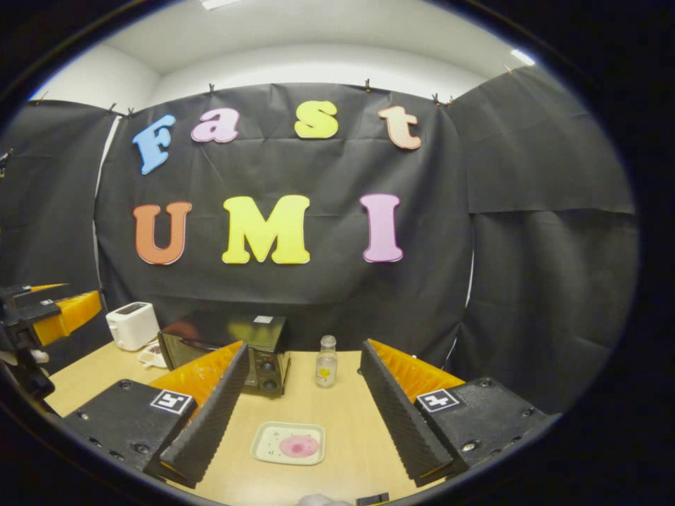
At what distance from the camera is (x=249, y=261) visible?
84.3cm

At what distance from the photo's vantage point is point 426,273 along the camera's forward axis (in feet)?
2.978

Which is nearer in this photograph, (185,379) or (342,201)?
(185,379)

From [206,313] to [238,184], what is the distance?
0.585 metres

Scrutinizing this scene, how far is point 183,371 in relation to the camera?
0.272ft

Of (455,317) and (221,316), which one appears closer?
(221,316)

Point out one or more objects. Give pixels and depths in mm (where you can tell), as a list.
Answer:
- pale tray (289,443)
- oven (268,370): 447 mm
- small glass bottle (326,361)

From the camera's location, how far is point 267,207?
84.2 centimetres

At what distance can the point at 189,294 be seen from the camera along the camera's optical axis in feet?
2.507

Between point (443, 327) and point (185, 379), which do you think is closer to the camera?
point (185, 379)

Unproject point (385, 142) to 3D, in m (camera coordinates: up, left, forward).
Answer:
(0.555, -0.235, 0.873)

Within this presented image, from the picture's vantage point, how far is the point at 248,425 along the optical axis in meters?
0.344

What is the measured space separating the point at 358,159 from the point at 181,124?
857mm

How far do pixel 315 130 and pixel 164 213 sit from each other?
2.500ft

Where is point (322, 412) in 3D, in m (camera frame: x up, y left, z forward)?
(-0.458, 0.016, 0.433)

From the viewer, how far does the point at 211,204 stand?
79.8cm

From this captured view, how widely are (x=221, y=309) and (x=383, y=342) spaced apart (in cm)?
71.9

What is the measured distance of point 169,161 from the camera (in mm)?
697
